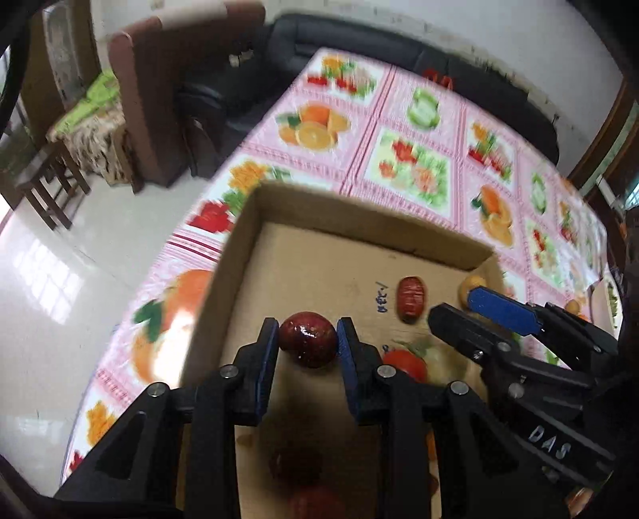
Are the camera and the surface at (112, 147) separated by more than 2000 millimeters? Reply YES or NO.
NO

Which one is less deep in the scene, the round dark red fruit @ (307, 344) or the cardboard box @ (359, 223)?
the round dark red fruit

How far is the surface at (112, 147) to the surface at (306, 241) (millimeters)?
1405 millimeters

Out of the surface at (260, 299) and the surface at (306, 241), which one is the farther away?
the surface at (306, 241)

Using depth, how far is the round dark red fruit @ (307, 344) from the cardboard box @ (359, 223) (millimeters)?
99 millimeters

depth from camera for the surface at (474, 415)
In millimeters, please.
50 millimeters

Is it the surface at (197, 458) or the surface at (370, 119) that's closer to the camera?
the surface at (197, 458)

